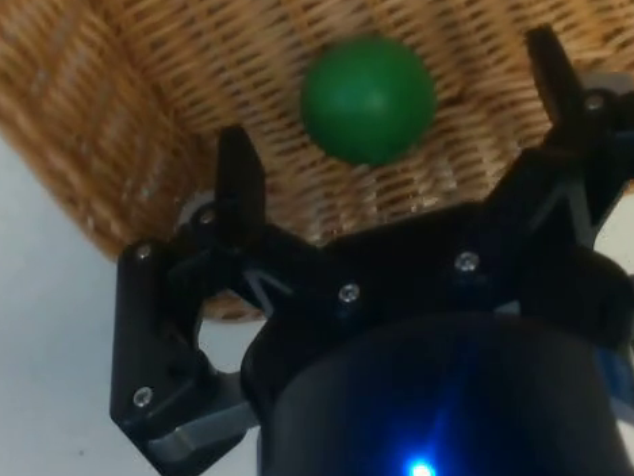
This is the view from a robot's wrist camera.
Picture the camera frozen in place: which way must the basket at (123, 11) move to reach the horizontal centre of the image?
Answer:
right
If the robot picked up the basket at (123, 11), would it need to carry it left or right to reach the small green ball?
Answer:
right
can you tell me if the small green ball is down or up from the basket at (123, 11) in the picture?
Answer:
down
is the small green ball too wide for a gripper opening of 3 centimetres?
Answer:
yes
